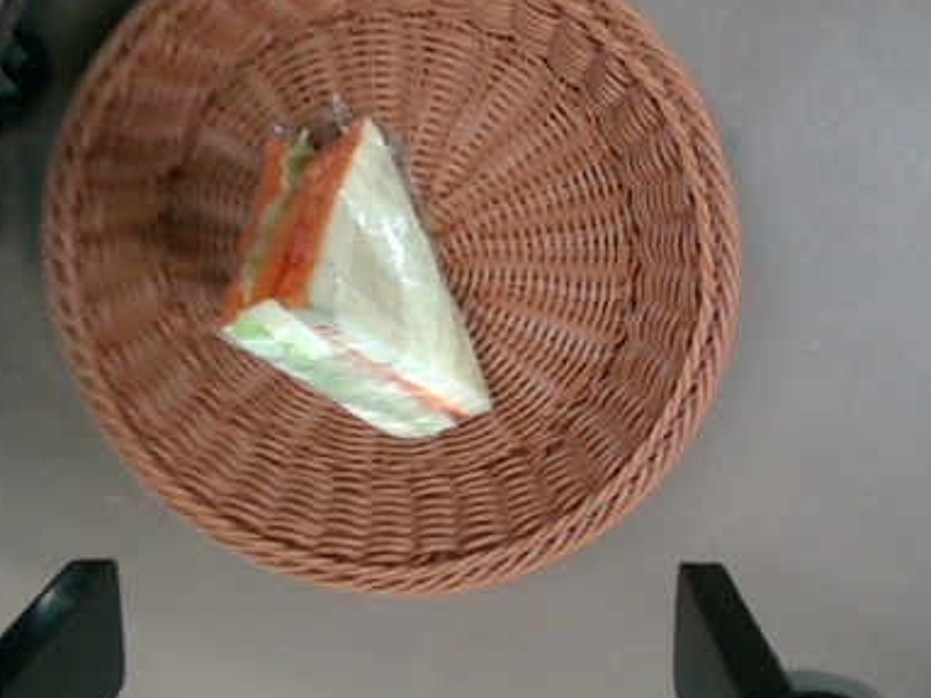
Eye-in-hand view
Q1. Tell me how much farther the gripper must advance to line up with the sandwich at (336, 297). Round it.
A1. The gripper's remaining advance to be level with the sandwich at (336, 297) is 17 cm.

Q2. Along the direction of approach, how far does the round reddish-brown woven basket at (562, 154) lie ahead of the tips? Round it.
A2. In the gripper's forward direction, the gap from the tips to the round reddish-brown woven basket at (562, 154) measures 27 cm.

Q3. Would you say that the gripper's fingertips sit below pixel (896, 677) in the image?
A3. No.

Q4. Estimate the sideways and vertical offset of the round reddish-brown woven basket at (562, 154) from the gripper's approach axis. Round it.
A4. To line the gripper up with the round reddish-brown woven basket at (562, 154) in its own frame, it should move 5 cm right and 6 cm up.

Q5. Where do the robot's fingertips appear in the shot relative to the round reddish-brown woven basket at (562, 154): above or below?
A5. The robot's fingertips appear below the round reddish-brown woven basket at (562, 154) in the shot.

